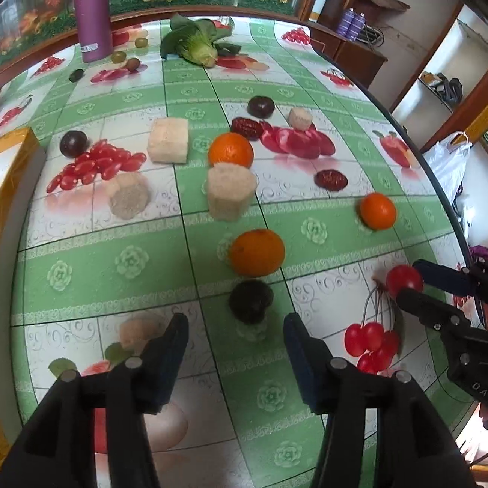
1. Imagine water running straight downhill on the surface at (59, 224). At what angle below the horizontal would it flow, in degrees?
about 0 degrees
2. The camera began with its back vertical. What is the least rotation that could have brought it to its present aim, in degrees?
about 64 degrees
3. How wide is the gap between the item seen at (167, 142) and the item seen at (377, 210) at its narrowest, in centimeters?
about 15 centimetres
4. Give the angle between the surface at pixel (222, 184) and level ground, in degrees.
about 5 degrees
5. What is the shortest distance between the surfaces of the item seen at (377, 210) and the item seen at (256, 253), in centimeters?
about 9 centimetres
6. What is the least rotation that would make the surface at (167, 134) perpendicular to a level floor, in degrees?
about 64 degrees
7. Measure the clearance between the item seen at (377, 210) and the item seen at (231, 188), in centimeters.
about 10 centimetres
